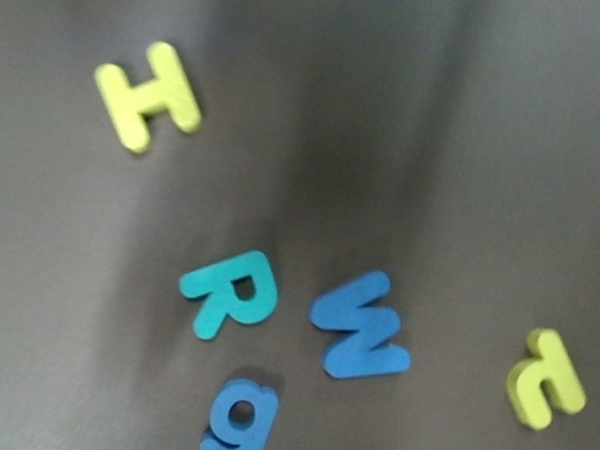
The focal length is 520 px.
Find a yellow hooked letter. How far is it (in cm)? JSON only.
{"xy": [545, 381], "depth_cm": 19.9}
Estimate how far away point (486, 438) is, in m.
0.20
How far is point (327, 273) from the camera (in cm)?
20.0
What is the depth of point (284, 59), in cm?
19.4
